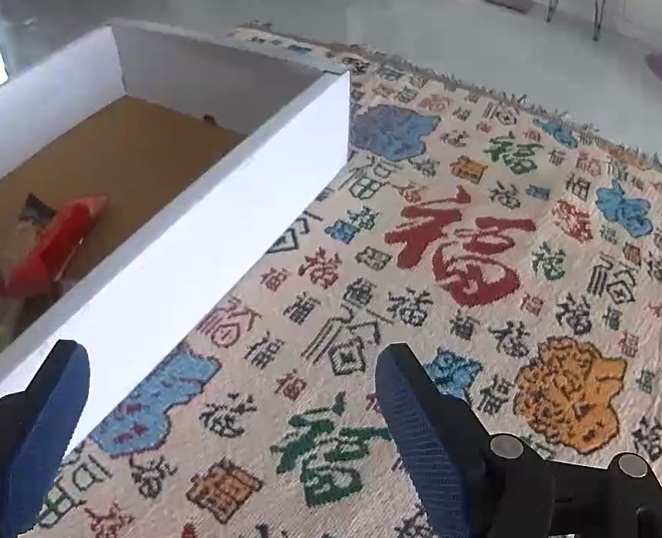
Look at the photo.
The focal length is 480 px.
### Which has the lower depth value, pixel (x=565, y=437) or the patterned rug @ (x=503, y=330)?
pixel (x=565, y=437)

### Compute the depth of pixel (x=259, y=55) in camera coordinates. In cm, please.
39.0

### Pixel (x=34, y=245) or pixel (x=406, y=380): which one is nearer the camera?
pixel (x=406, y=380)

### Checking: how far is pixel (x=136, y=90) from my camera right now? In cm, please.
50.1

